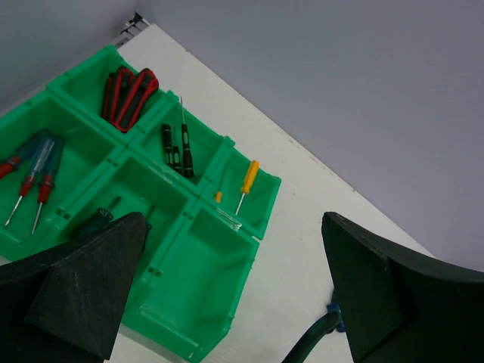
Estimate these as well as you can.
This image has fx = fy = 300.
left or right from the fingertips to the thin metal shaft located at (20, 197)	Left
the yellow screwdriver located at (252, 170) L/R of the gripper	Right
remaining end effector advance to the thin metal shaft located at (20, 197)	0.135 metres
